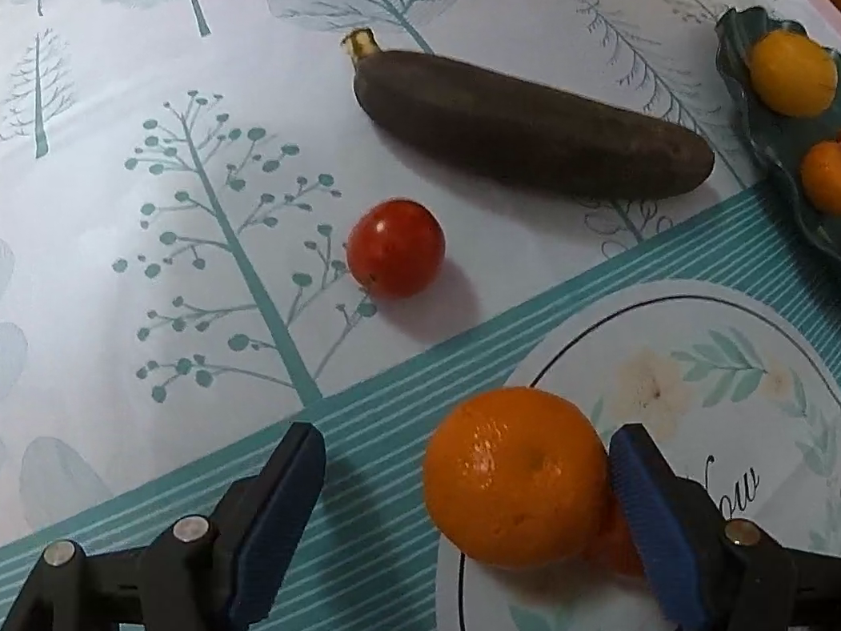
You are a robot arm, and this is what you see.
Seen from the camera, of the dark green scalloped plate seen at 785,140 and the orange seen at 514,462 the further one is the dark green scalloped plate.
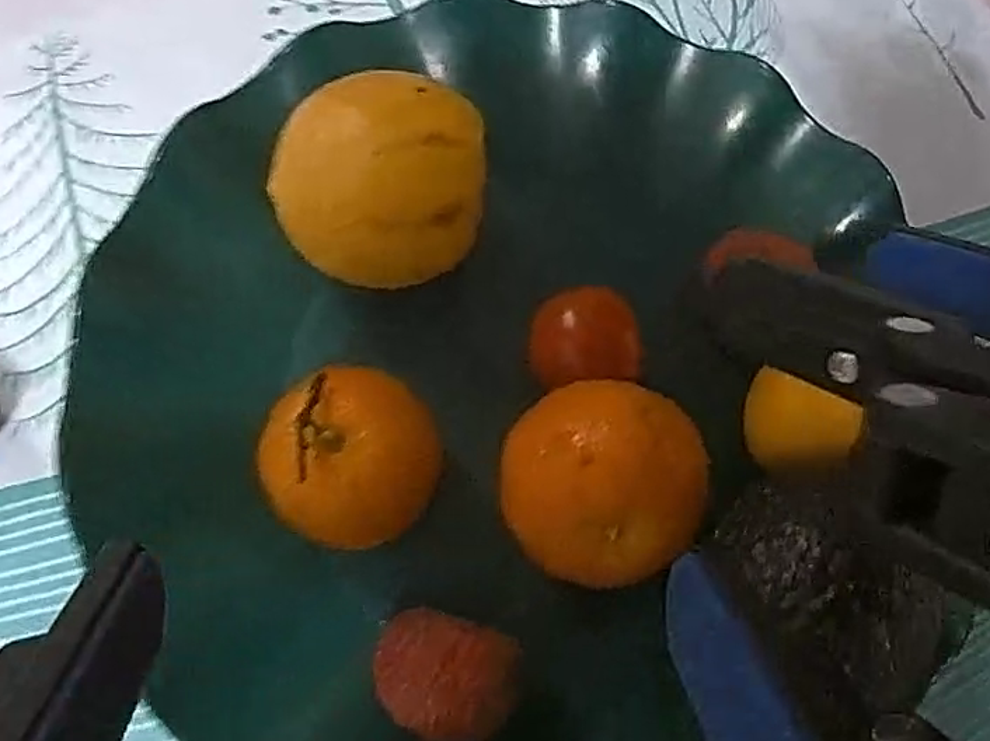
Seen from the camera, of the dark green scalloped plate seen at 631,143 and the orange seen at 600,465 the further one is the dark green scalloped plate.
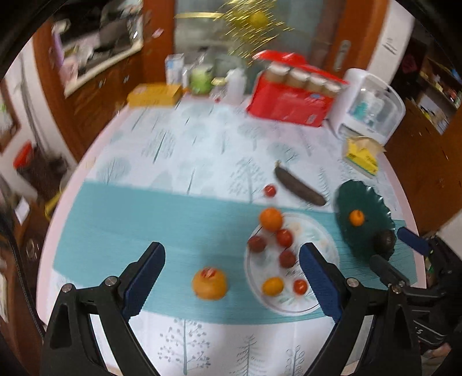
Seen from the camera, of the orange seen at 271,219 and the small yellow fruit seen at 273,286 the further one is the orange.
